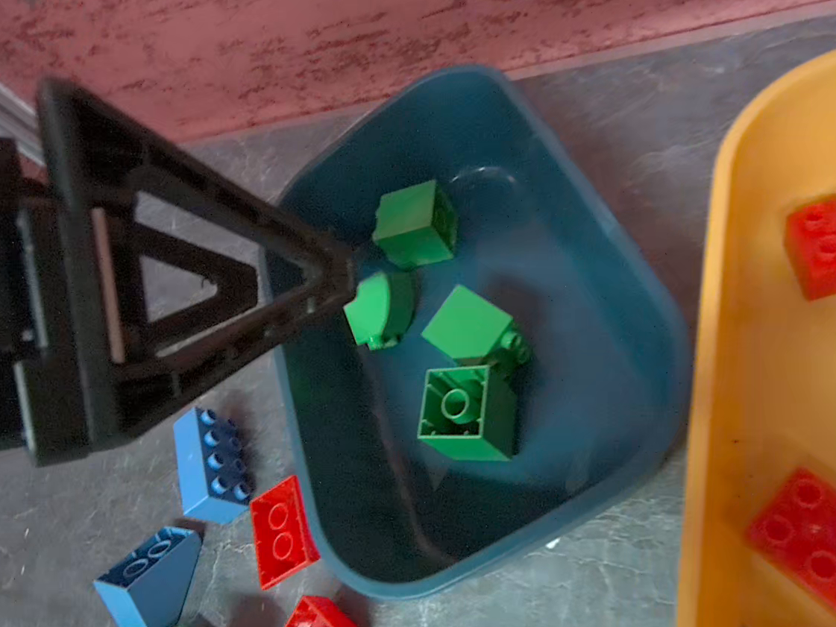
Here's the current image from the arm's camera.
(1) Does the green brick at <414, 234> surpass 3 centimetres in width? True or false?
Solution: True.
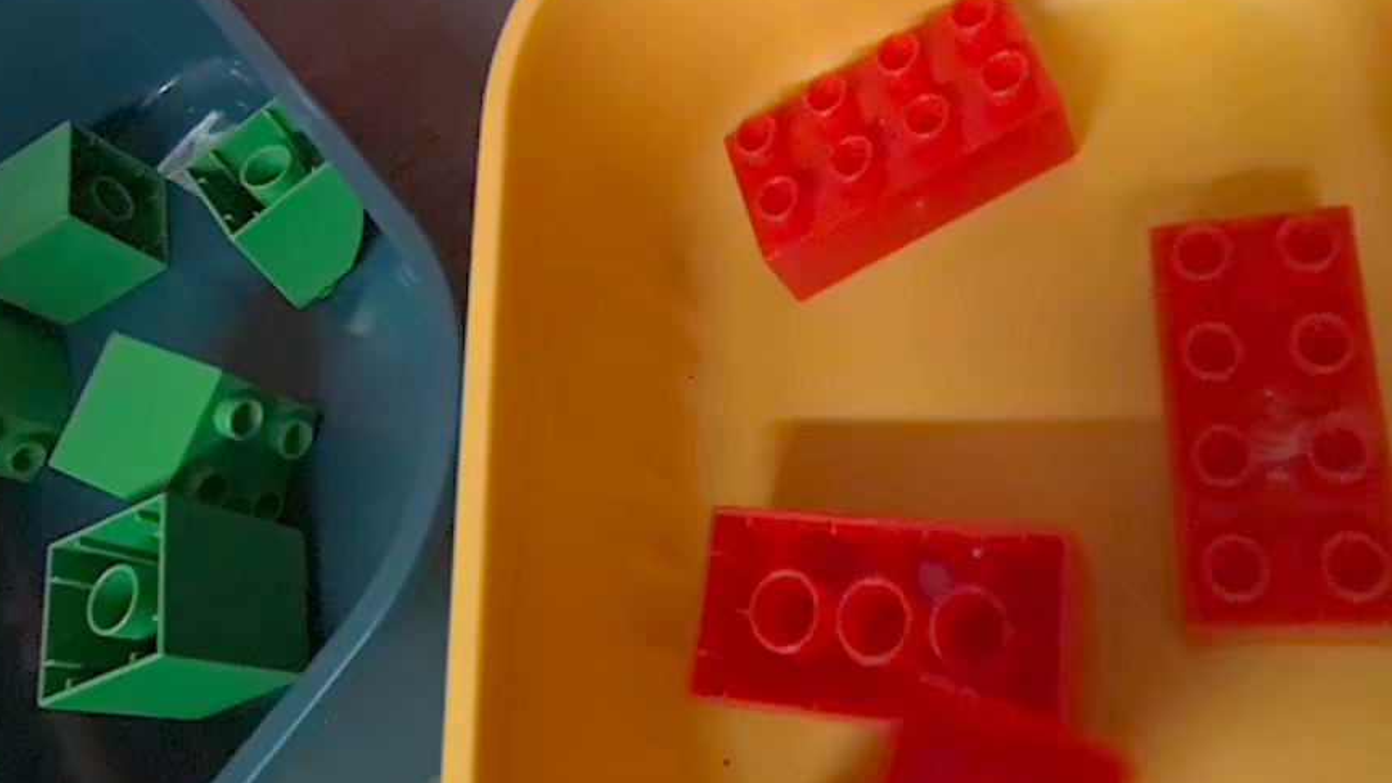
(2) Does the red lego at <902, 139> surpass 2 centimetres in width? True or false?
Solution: True.
